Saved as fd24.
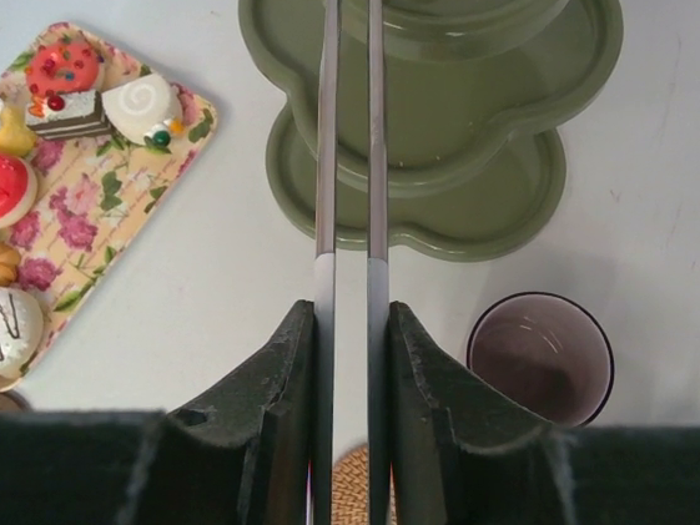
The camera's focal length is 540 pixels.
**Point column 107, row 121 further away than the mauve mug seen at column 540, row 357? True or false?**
True.

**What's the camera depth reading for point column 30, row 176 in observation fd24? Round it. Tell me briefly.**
Depth: 0.47 m.

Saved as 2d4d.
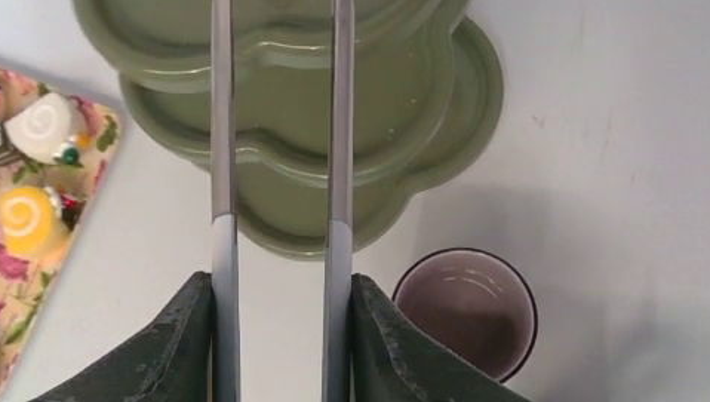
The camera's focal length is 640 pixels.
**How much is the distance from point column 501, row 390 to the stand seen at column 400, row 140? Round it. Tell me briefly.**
It comes to 0.30 m.

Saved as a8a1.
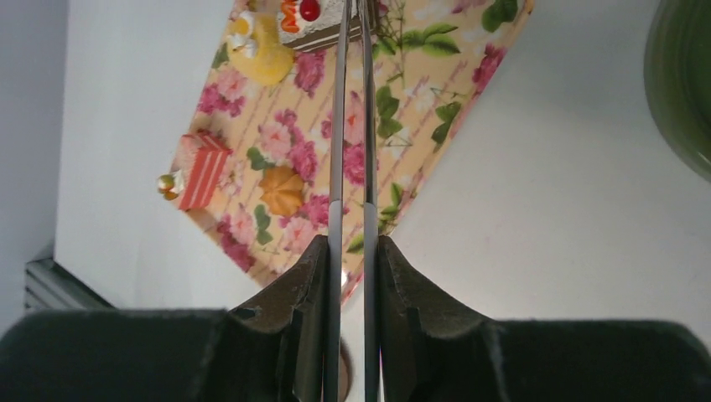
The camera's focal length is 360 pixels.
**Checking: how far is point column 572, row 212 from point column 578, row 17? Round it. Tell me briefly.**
Straight line: 0.11 m.

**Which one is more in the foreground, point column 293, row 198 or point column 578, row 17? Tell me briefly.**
Point column 578, row 17, I think.

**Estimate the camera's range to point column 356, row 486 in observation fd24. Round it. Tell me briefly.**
Approximately 0.39 m.

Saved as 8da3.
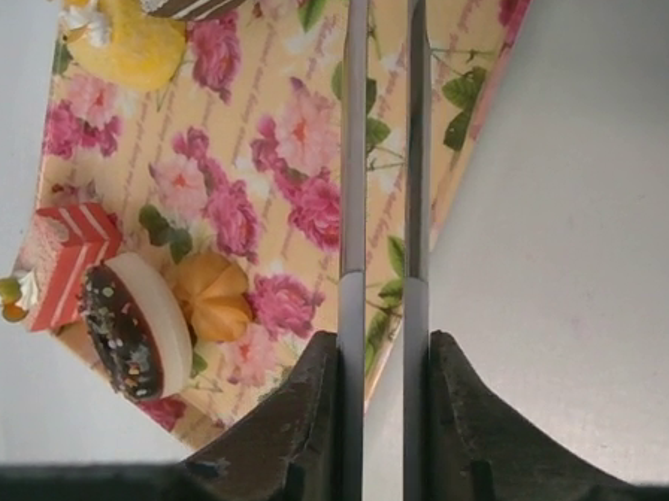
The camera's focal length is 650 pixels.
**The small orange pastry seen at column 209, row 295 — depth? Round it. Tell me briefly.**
0.29 m or so.

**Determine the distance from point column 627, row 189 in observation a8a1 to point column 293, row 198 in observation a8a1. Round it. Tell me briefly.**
I'd say 0.23 m.

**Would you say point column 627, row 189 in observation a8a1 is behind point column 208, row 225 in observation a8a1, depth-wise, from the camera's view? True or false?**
False.

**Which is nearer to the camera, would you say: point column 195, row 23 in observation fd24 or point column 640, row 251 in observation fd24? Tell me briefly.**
Going with point column 640, row 251 in observation fd24.

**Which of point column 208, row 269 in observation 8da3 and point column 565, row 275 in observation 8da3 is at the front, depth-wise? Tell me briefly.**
That's point column 565, row 275 in observation 8da3.

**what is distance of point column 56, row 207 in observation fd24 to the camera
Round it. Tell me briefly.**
Looks like 0.47 m.

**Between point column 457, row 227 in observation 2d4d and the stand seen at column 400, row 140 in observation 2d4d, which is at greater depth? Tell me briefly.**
Point column 457, row 227 in observation 2d4d is further away.

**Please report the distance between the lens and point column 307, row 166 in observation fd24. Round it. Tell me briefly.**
Depth: 0.46 m.

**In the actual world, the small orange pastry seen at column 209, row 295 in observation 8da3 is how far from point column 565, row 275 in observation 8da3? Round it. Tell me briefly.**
0.15 m or so.

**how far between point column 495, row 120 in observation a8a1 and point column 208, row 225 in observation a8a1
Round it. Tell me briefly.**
My estimate is 0.27 m.

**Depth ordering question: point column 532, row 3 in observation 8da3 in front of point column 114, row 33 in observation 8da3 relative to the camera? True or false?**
True.

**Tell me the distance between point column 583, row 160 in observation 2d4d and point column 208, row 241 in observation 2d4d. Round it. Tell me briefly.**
I get 0.30 m.

